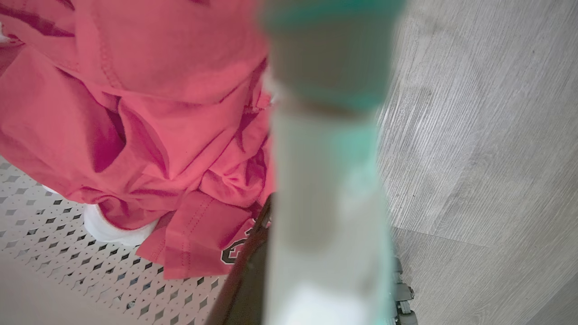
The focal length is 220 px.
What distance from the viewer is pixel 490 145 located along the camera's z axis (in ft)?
1.105

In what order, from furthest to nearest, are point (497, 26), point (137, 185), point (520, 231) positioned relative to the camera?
1. point (520, 231)
2. point (497, 26)
3. point (137, 185)

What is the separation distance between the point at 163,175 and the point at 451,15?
40.1cm

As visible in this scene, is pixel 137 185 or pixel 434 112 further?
pixel 434 112

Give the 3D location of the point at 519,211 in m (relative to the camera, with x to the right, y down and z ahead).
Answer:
(0.388, 0.086, 0.354)

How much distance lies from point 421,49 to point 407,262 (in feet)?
1.207

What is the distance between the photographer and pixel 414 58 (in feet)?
1.052

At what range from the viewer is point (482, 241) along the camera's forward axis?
0.378m

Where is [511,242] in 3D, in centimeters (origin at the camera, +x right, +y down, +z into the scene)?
(39.2, 14.2, 36.9)

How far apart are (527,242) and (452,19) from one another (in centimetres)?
39.4

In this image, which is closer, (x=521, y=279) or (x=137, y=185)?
(x=137, y=185)

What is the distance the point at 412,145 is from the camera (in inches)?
14.05

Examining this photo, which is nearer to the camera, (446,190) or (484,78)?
(484,78)

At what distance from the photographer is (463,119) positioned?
0.334 meters

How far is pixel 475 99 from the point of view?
322 mm

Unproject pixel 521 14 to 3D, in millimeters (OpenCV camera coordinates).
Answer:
(319, -199, 279)

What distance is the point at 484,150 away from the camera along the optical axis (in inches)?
13.41

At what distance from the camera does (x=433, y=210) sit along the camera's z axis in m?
0.376

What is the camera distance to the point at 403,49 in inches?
12.59

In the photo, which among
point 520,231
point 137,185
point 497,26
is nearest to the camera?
point 137,185

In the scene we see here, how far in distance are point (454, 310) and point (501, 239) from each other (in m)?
0.180

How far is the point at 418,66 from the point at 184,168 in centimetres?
34.8

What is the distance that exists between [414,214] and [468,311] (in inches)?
10.24
